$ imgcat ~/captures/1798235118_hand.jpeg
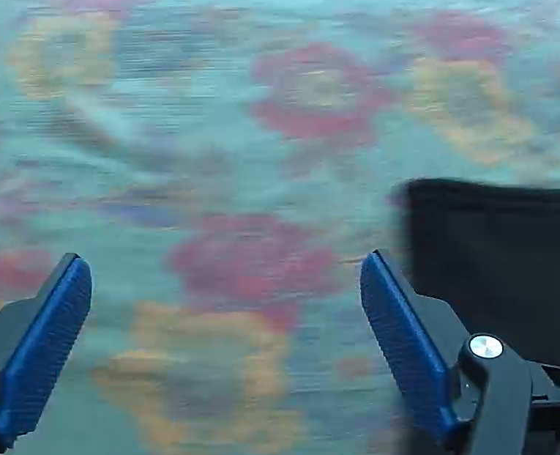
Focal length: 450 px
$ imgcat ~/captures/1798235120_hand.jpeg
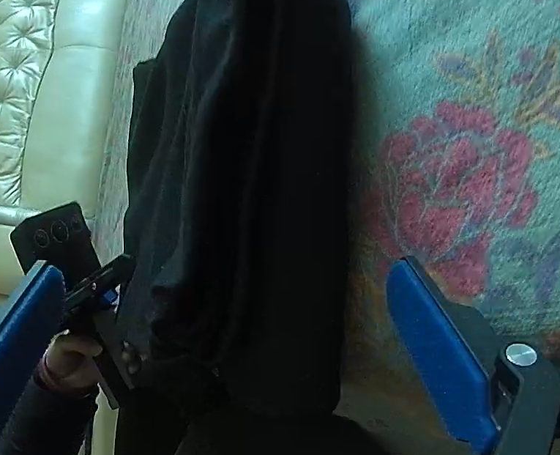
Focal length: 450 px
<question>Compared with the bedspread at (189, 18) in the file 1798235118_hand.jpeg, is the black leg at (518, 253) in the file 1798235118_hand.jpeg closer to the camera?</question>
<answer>yes</answer>
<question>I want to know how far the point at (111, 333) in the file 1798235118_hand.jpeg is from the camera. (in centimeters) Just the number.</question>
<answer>15.4</answer>
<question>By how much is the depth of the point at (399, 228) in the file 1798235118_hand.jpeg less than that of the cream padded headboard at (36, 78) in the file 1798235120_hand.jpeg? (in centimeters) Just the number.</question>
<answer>120.1</answer>
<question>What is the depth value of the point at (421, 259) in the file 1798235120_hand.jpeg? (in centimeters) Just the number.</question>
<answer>12.8</answer>
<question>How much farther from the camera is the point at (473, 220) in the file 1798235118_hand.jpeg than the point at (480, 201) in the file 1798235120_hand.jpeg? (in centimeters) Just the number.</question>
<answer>7.7</answer>
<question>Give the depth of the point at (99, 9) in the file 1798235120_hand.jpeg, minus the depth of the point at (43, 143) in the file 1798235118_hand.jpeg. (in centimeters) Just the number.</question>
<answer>124.8</answer>
